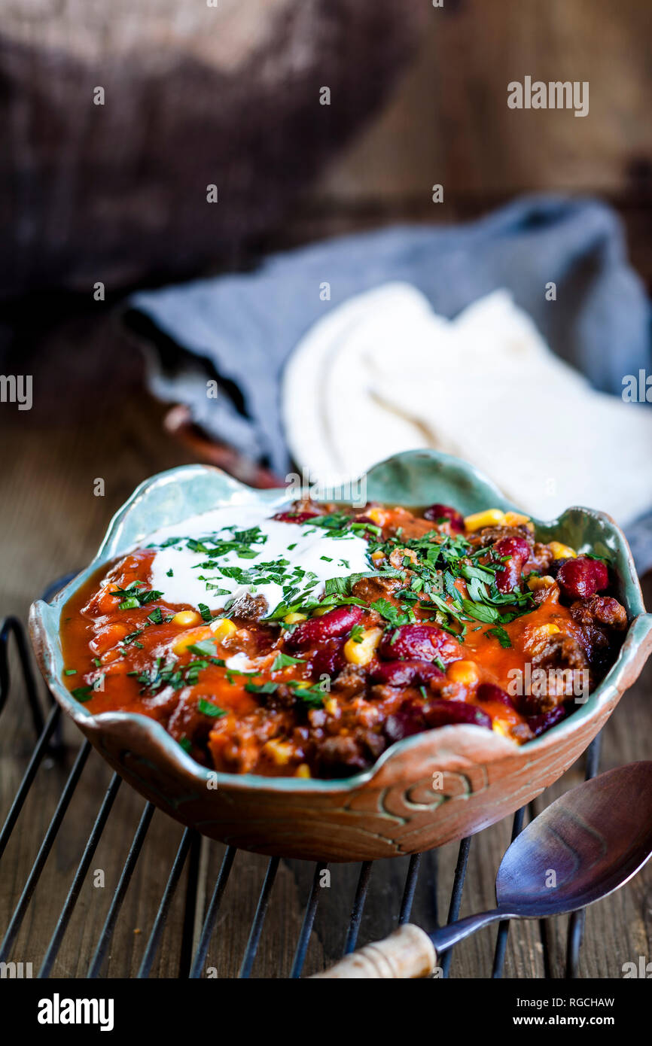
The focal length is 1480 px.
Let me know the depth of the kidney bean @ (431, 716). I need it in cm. 30.4
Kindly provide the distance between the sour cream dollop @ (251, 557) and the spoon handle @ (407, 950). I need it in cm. 10.6
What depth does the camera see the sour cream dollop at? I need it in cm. 36.1
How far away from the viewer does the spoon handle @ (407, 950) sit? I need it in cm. 29.8
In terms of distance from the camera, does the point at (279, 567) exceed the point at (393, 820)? Yes.
